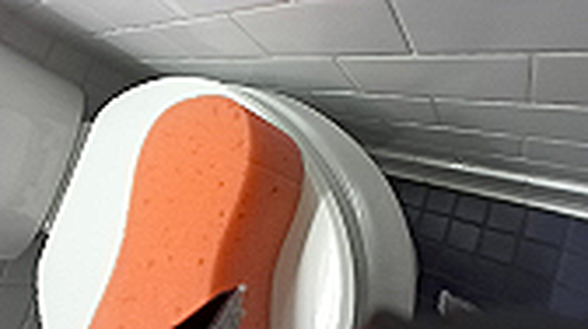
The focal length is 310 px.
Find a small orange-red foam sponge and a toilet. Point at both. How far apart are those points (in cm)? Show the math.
Small orange-red foam sponge: at (215, 197), depth: about 18.4 cm
Toilet: at (344, 267), depth: about 19.2 cm
Difference in the image plane: about 9.1 cm
Depth difference = 19.2 - 18.4 = 0.8 cm
Distance = sqrt(difference in the image plane^2 + depth difference^2) = sqrt(9.1^2 + 0.8^2) = 9.1 cm
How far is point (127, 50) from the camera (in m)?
0.519
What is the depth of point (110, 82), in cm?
69.3
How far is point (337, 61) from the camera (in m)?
0.310
